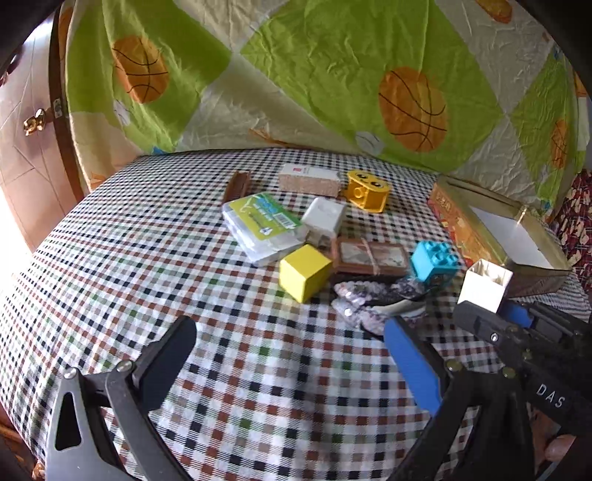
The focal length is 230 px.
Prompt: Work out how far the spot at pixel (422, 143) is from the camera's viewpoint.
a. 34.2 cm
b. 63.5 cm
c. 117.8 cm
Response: a.

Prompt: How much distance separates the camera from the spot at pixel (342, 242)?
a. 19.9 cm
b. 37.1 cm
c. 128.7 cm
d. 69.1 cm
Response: a.

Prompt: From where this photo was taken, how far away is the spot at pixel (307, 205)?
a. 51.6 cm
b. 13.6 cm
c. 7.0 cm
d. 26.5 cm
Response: d.

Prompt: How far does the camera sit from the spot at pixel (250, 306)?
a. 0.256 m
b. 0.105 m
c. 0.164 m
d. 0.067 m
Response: c.

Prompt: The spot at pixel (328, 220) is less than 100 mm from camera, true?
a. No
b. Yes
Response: a.

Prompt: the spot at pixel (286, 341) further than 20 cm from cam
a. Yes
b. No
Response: b.

